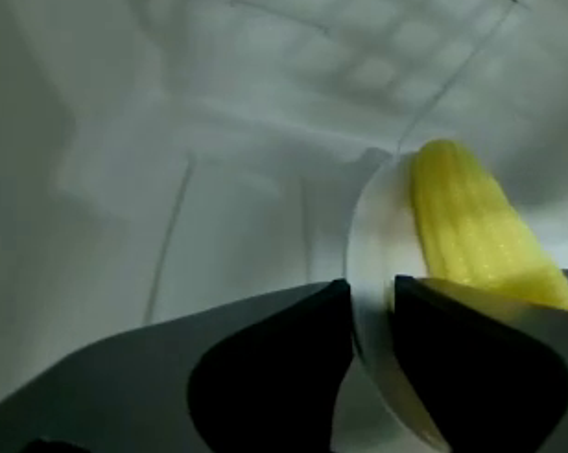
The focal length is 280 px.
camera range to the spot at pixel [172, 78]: 15.3 centimetres
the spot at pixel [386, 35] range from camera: 12.9 centimetres
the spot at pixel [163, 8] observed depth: 12.1 centimetres
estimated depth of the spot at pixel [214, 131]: 16.4 centimetres
